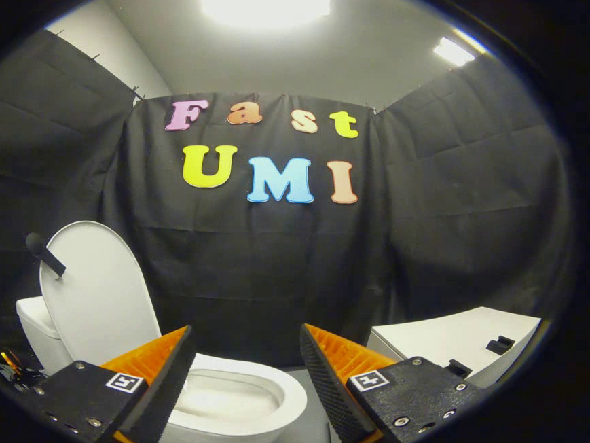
- How far away from the viewer does the spot at 206,294 sit?
- 101.5 centimeters
- How far away from the viewer does the spot at 285,186 sit?
- 119.8 centimeters
- How far away from the viewer does the spot at 280,260 sit?
- 112.8 centimeters
- How far away from the viewer does the spot at 287,79 sit?
- 185.8 centimeters
- How far away from the viewer does the spot at 329,140 sit?
- 131.5 centimeters
